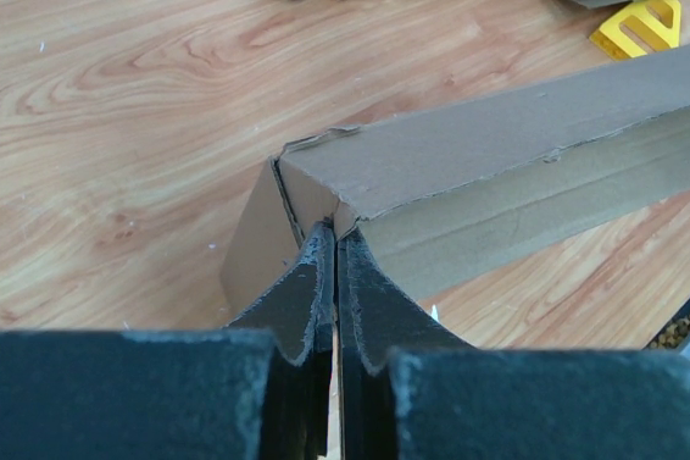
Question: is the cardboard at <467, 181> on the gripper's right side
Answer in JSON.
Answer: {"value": true}

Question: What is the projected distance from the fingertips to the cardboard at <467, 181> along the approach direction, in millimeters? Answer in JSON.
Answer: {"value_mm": 10}

